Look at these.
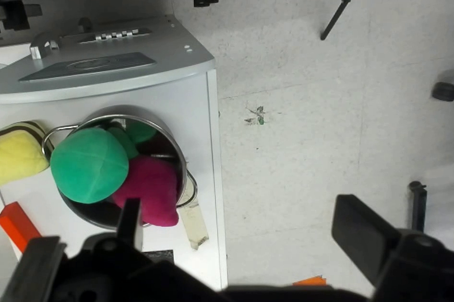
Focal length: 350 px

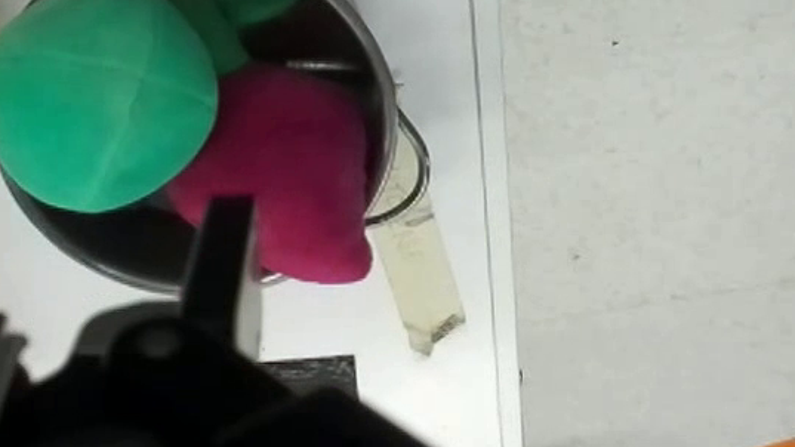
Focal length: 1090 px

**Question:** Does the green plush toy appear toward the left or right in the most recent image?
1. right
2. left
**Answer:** 2

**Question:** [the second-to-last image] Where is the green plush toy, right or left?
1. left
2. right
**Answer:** 1

